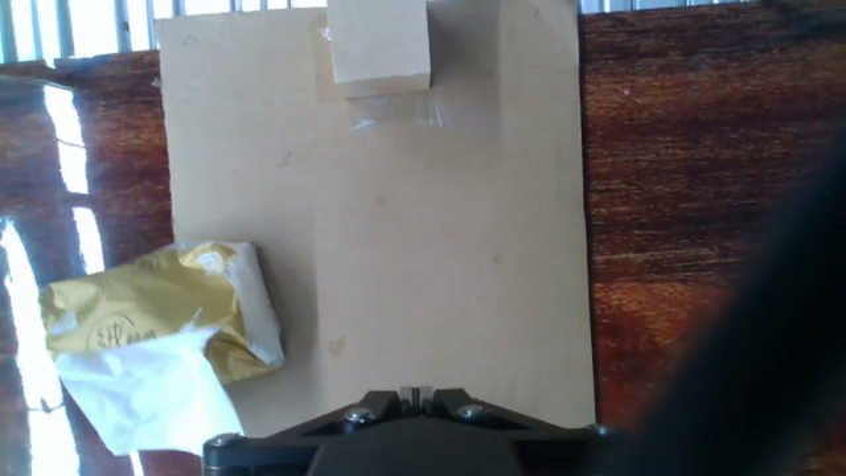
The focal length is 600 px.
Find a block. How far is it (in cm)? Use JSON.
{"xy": [377, 27], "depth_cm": 35.8}
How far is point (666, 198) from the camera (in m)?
0.436
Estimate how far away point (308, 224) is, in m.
0.425
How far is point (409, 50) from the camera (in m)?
0.360
